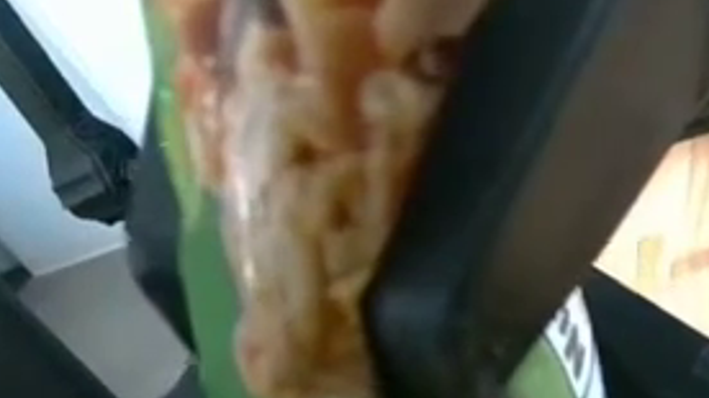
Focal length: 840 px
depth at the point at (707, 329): 42 centimetres
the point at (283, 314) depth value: 5 centimetres
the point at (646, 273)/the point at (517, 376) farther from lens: the point at (646, 273)
